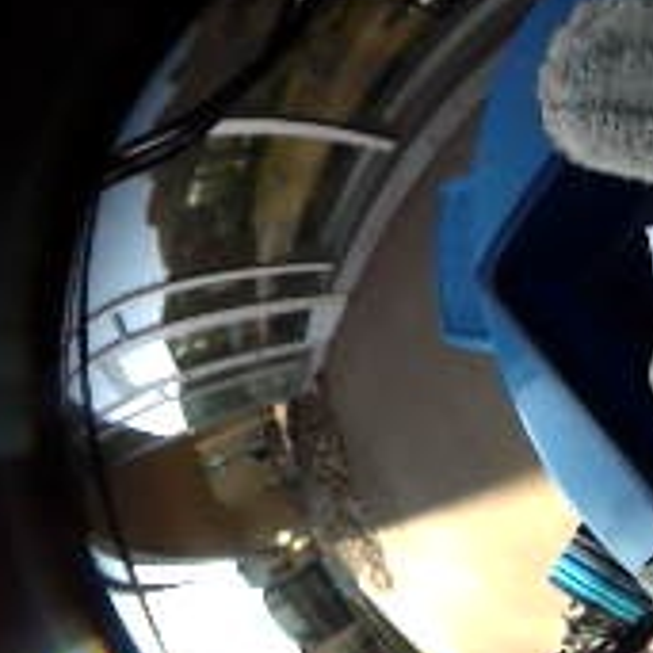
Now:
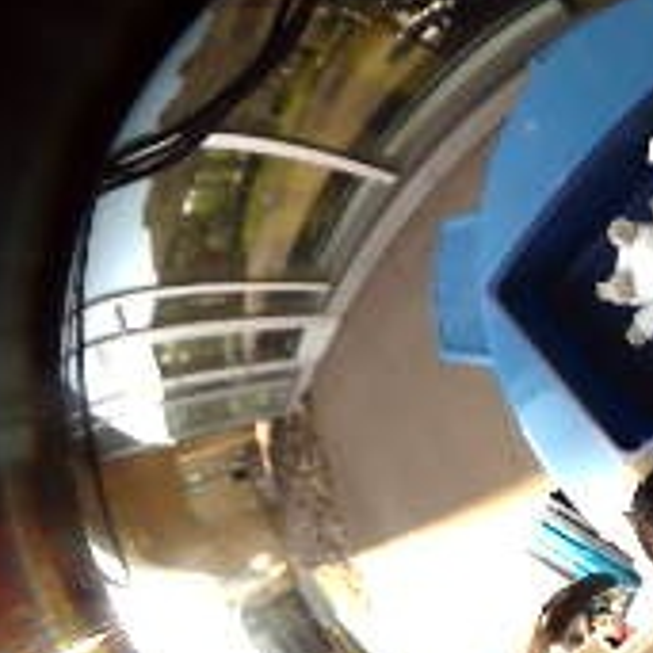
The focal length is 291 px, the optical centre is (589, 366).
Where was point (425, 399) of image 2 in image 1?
[436, 378]
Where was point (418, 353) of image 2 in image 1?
[426, 330]
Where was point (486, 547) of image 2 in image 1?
[502, 529]
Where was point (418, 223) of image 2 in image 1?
[420, 191]
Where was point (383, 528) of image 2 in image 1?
[400, 506]
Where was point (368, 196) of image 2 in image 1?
[369, 167]
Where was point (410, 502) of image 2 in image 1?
[425, 481]
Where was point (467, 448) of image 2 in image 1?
[481, 430]
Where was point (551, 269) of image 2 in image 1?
[576, 237]
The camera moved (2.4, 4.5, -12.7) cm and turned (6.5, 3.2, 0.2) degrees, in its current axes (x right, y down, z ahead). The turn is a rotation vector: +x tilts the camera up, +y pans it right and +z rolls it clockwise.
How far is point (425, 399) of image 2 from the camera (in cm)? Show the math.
In image 1: (436, 378)
Lens distortion: too large to triangulate
Depth by eye ≈ 159.1 cm
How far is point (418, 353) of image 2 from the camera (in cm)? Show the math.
In image 1: (426, 330)
Lens distortion: too large to triangulate
Depth by eye ≈ 156.5 cm
